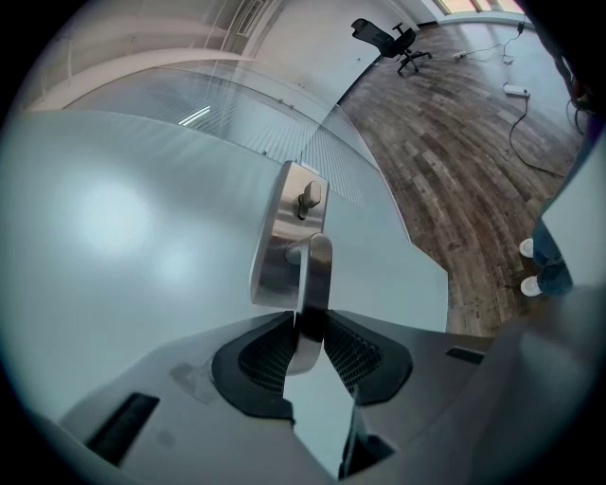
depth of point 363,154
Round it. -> 126 centimeters.
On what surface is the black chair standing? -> The black chair is standing on the brown wood-look floor.
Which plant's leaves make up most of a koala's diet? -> A koala's diet consists mostly of eucalyptus leaves.
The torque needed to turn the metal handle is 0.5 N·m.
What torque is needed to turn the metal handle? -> The torque needed to turn the metal handle is 0.5 N·m.
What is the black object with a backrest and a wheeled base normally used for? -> Sitting at a desk
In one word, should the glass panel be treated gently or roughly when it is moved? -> Gently
